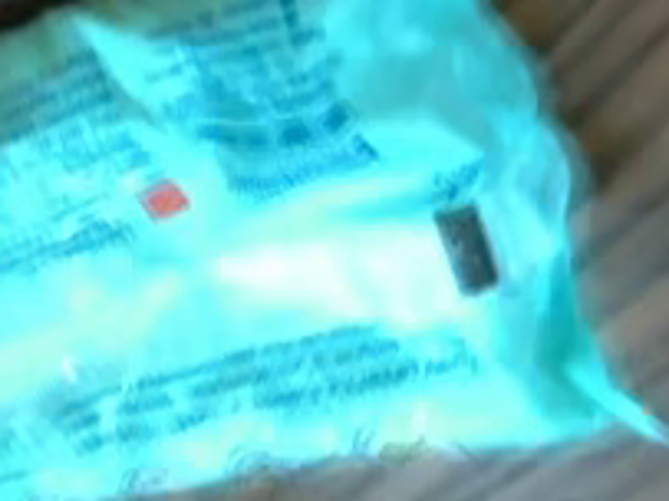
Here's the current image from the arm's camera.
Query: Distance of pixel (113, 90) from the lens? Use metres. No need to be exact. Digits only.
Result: 0.12
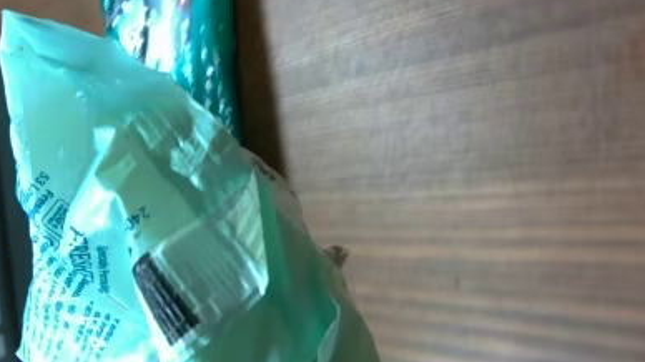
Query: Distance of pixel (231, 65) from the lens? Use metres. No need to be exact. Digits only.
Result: 0.27
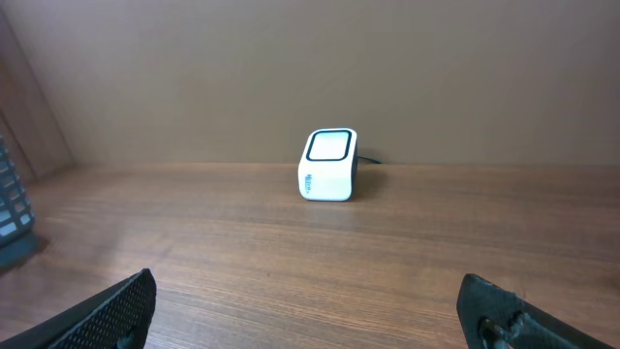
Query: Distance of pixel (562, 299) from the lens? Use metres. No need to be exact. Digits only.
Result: 0.29
